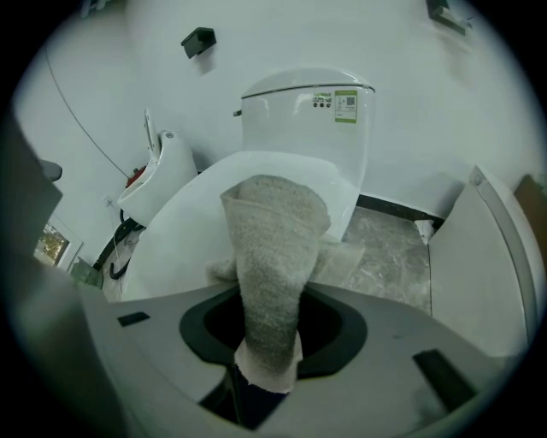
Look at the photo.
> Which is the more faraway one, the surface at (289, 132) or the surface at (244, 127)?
The surface at (244, 127)
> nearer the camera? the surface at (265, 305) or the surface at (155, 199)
The surface at (265, 305)
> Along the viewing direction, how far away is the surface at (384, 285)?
39.7 centimetres
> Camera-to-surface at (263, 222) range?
7.6 centimetres
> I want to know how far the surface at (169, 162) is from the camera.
67.3 centimetres
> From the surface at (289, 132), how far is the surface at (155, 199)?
90.6 centimetres
